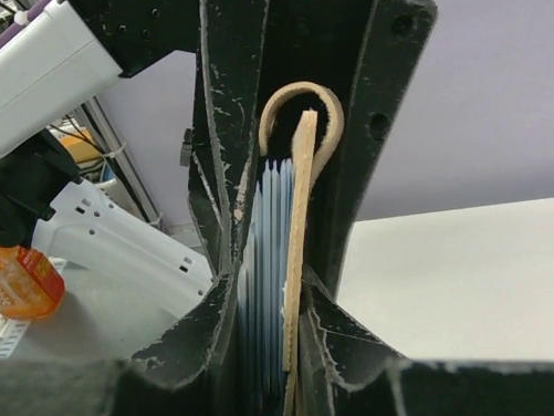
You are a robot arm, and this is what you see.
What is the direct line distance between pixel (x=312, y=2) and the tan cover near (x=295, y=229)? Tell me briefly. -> About 3.2 inches.
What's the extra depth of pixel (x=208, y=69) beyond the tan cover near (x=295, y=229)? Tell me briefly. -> By about 1.4 inches.
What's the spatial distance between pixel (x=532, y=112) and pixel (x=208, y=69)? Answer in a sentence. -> It's about 23.5 inches.
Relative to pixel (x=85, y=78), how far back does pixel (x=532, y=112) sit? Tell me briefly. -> About 13.1 inches.
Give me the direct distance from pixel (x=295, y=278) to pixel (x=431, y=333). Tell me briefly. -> About 18.9 inches.
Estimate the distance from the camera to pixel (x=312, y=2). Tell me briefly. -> Approximately 6.2 inches.
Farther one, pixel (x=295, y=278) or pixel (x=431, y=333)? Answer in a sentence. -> Pixel (x=431, y=333) is deeper.
